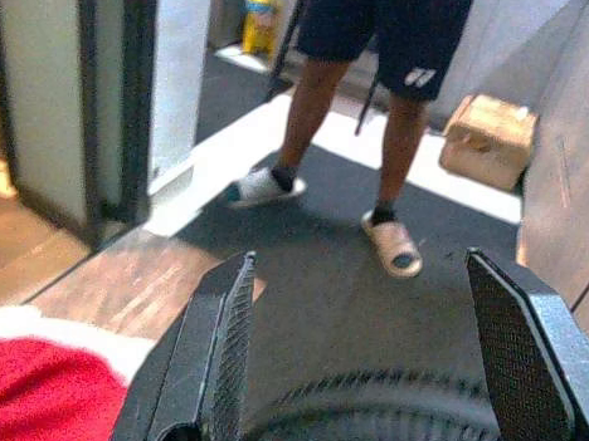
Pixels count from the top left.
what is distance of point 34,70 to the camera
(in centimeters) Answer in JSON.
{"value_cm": 98.4}

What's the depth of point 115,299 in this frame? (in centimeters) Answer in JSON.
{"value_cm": 104.4}

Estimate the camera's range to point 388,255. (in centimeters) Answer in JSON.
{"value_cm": 127.6}

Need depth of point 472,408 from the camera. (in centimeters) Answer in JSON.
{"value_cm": 28.3}

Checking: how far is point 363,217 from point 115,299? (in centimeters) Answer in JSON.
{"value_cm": 67.8}

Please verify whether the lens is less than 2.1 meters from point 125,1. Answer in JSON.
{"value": true}

